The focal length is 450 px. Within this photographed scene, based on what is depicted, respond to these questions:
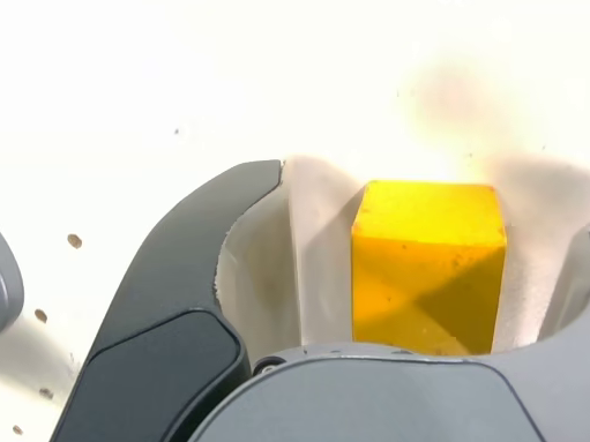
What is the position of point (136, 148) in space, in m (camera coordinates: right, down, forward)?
(-0.065, -0.030, 0.184)

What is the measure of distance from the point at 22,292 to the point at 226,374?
0.762ft

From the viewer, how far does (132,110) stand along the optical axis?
0.176m

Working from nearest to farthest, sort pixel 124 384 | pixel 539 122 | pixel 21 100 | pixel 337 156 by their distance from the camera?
pixel 124 384 < pixel 539 122 < pixel 337 156 < pixel 21 100

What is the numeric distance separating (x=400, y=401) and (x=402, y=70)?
11.1 cm

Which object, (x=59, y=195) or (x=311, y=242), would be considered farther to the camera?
(x=59, y=195)

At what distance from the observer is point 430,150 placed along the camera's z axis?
0.488 ft

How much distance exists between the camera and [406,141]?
0.150 meters

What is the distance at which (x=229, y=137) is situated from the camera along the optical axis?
0.554ft

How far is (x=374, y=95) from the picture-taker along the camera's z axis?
0.480ft

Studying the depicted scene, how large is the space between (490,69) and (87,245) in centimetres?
18.9

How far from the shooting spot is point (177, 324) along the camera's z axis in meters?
0.074

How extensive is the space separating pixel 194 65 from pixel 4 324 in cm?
20.1

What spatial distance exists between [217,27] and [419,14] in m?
0.067

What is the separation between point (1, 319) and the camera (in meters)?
0.252

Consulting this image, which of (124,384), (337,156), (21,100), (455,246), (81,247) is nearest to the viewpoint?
(124,384)

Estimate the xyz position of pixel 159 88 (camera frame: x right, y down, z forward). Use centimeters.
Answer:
(-5.1, -5.0, 16.8)

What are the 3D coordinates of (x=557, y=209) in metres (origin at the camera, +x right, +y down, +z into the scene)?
(0.084, -0.004, 0.145)

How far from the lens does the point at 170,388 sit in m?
0.064

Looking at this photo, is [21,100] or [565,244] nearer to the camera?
[565,244]

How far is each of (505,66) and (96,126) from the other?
154 mm

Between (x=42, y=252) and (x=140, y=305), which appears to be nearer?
(x=140, y=305)

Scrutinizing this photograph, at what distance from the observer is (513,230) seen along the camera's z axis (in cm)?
15.2
